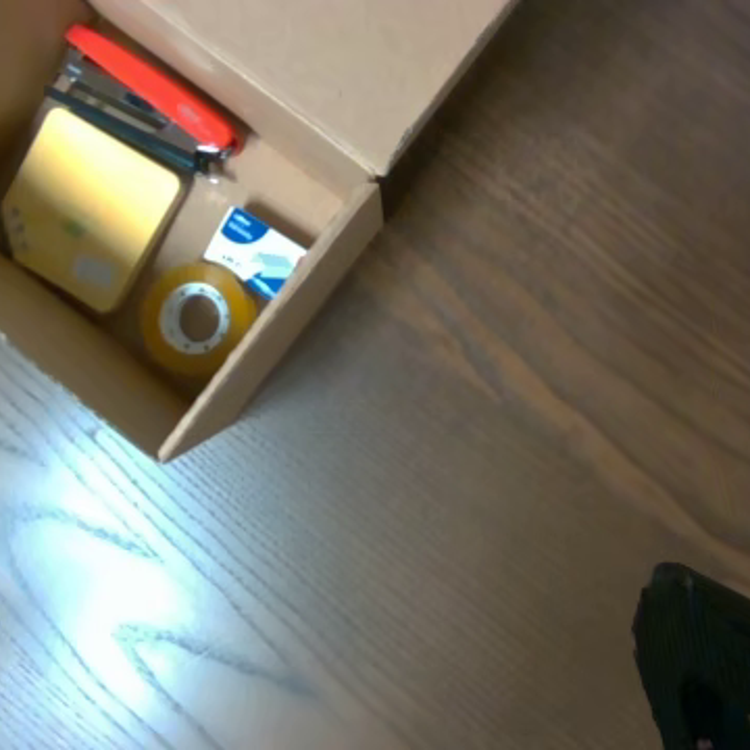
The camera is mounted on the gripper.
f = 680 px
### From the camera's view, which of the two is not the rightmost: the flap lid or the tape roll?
the tape roll

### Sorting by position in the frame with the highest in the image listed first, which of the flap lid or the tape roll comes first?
the flap lid

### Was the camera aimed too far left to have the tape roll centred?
no

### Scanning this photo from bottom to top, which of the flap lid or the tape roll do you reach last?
the flap lid

